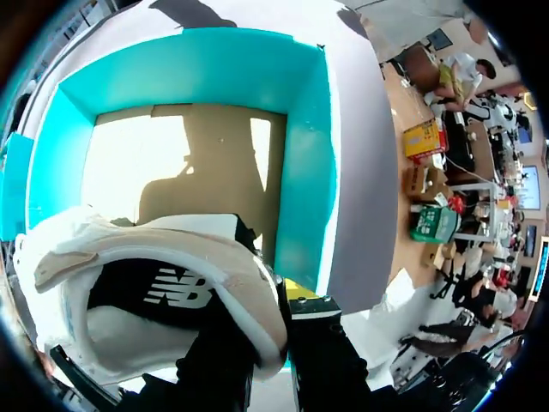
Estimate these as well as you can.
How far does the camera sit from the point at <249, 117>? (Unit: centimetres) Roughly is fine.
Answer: 24
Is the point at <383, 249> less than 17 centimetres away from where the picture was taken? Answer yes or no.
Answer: No.
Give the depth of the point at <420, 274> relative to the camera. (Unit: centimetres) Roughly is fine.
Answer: 128
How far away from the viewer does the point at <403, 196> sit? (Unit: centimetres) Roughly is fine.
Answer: 121
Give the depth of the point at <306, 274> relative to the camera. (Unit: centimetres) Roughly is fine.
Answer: 14
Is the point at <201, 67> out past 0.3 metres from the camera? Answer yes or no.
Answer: No.
